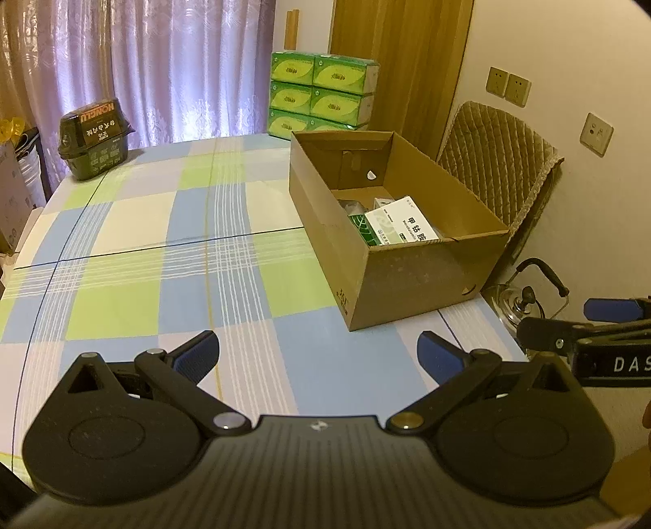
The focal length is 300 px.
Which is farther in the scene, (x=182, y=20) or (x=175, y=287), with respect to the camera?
(x=182, y=20)

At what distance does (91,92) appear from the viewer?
1.020 meters

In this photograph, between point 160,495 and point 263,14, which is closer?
point 160,495

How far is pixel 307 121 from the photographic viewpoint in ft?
2.380

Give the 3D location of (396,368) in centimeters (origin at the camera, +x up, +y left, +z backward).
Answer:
(-12.5, -8.9, -32.7)

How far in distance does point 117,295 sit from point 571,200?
100.8 cm

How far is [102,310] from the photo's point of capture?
335 millimetres

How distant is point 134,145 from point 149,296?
142.0 cm

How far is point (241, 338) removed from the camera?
0.340m

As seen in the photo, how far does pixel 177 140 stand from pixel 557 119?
68.18 inches

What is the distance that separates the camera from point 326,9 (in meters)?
0.653

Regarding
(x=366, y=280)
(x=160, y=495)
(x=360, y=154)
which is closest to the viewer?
(x=160, y=495)

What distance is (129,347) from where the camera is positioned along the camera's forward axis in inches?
12.00

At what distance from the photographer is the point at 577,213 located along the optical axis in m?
0.584

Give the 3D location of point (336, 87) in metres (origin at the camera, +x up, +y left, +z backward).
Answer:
(0.407, -0.040, -0.637)

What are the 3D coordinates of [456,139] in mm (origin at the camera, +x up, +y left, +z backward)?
(402, -457, -884)

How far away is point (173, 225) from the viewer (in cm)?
48.2

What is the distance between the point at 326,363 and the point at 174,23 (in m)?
1.629

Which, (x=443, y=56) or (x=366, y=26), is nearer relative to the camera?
(x=366, y=26)

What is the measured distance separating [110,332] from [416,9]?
1.080m

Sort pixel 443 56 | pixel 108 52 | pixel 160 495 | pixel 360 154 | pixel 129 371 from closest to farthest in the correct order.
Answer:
pixel 160 495
pixel 129 371
pixel 360 154
pixel 443 56
pixel 108 52

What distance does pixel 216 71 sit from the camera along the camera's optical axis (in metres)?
1.280

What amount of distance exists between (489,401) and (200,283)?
39.2 cm
